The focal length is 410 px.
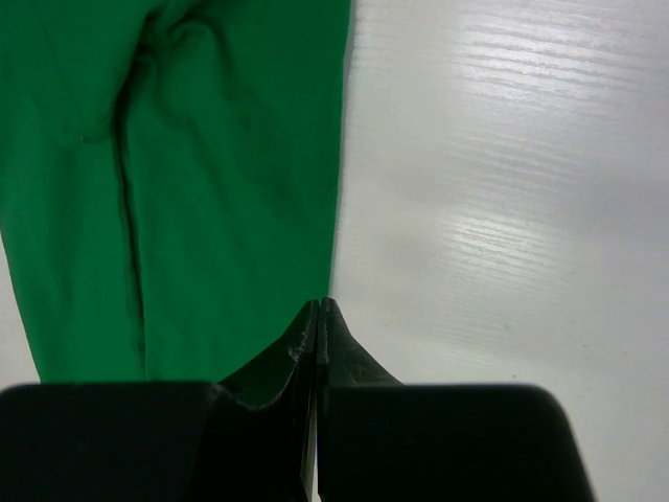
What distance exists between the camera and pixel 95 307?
264 millimetres

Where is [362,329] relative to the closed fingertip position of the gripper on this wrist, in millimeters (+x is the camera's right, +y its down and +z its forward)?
(20, 25, 91)

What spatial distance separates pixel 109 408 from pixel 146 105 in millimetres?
201

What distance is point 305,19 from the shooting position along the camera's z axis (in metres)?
0.17

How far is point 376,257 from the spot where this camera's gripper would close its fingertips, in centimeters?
7.6

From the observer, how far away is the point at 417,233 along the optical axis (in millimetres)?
208

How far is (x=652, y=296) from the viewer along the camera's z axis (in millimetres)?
199

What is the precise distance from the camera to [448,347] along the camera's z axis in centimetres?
23.4

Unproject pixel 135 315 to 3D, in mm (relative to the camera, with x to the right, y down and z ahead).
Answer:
(-128, 39, 260)

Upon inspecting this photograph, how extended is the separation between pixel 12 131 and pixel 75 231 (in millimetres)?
61

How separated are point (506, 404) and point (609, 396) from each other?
0.814 feet

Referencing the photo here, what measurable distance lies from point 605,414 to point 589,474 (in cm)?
5.0

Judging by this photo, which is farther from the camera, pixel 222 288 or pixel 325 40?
pixel 222 288

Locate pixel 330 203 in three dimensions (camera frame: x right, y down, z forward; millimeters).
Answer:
(-3, -25, 207)

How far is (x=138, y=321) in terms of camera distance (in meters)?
0.26

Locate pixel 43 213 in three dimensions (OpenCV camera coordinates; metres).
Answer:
(-0.172, -0.024, 0.239)

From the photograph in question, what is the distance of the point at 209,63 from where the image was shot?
0.610 ft

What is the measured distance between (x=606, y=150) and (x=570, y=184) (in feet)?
0.06

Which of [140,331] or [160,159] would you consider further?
[140,331]

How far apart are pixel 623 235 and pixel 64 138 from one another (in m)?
0.28

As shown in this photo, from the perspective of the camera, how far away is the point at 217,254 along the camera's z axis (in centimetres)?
23.0

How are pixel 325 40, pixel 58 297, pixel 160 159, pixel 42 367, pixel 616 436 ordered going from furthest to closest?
pixel 42 367 → pixel 58 297 → pixel 616 436 → pixel 160 159 → pixel 325 40

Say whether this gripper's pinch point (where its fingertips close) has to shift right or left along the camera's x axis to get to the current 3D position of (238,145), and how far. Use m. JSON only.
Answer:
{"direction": "left", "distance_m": 0.042}

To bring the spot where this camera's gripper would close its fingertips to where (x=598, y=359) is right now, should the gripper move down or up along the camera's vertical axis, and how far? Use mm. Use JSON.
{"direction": "down", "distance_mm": 37}

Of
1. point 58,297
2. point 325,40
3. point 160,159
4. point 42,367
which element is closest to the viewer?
point 325,40

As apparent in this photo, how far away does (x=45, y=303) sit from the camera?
27.0cm

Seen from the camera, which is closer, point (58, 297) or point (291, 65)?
point (291, 65)
